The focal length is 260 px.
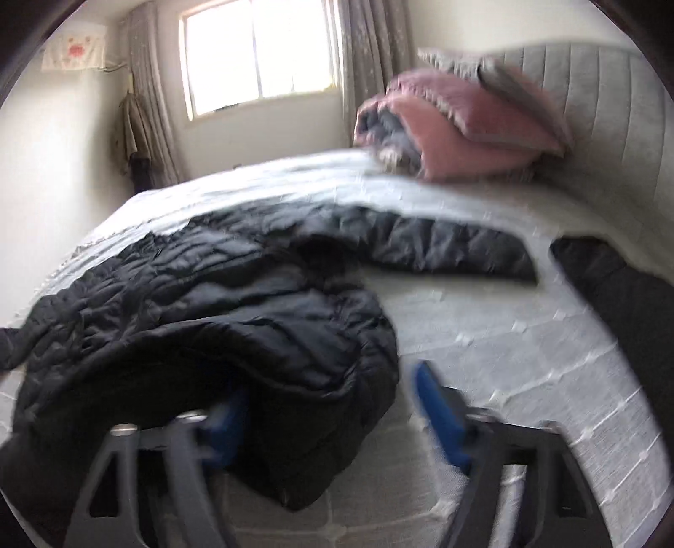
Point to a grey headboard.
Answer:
[611, 127]

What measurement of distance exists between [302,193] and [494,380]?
0.598 meters

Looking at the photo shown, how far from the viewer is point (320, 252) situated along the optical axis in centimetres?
30.8

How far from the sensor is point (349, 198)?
1.839ft

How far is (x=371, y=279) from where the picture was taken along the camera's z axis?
1.012 feet

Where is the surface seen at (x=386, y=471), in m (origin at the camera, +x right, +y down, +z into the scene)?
(0.032, 0.119, 0.138)

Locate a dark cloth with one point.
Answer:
(624, 304)

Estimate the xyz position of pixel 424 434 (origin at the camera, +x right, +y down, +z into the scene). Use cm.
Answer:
(6.1, 10.2, 15.6)

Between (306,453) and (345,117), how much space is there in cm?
219.7

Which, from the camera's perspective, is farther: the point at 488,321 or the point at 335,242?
the point at 335,242

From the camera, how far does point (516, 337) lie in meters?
0.209

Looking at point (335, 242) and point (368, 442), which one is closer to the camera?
point (368, 442)

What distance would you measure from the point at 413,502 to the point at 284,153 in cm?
231.5

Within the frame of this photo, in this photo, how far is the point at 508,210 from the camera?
456mm

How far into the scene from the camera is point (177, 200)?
31.42 inches

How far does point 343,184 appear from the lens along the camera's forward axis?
66.0cm

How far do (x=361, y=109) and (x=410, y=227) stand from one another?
765 millimetres

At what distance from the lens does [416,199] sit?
1.722 feet

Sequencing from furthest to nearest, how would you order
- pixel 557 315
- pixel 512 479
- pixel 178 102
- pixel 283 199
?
1. pixel 178 102
2. pixel 283 199
3. pixel 557 315
4. pixel 512 479
